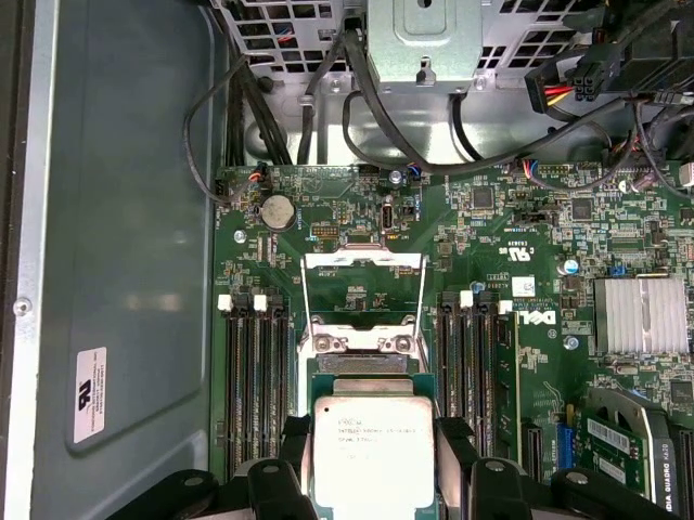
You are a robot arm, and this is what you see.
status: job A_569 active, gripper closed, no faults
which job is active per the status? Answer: job A_569
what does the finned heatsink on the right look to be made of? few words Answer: bare silver metal, maybe aluminium
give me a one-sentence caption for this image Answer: A gripper holds a processor over the open socket area of a green Dell motherboard.
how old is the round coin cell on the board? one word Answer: Unknown
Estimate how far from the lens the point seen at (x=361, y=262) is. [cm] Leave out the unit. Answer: 25.8
